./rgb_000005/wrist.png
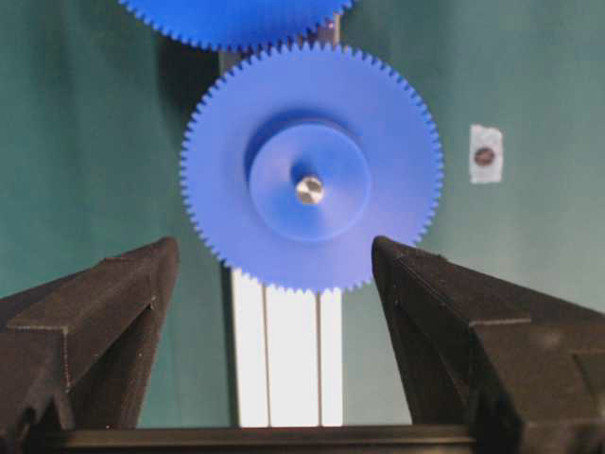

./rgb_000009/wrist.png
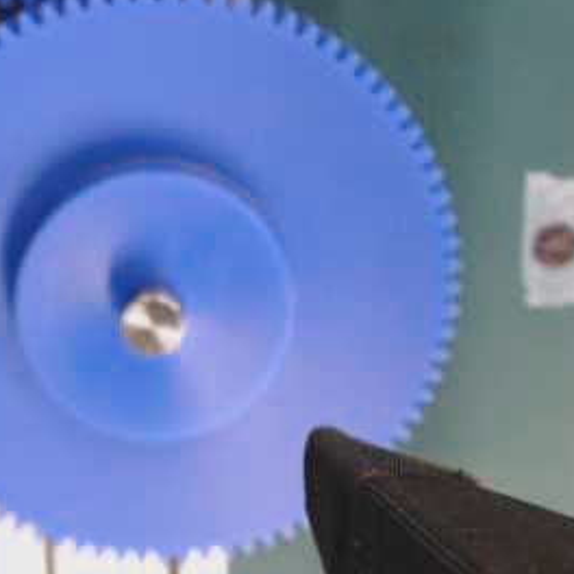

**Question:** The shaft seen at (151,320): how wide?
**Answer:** 0.012 m

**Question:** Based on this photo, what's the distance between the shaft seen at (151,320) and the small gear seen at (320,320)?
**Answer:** 0.040 m

